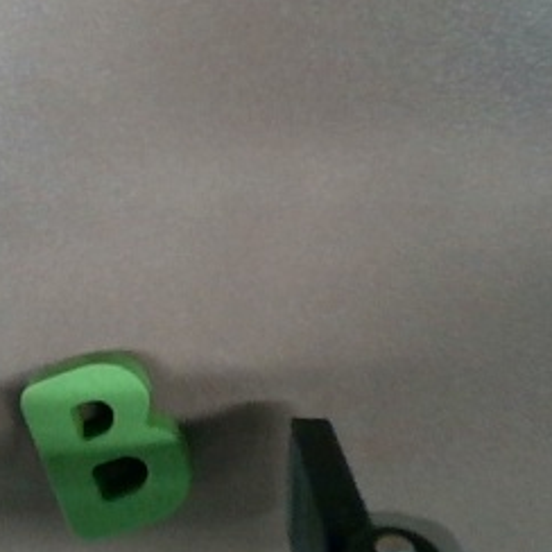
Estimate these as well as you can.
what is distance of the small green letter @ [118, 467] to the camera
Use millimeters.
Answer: 161 mm
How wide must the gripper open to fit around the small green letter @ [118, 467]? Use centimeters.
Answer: 2.4 cm
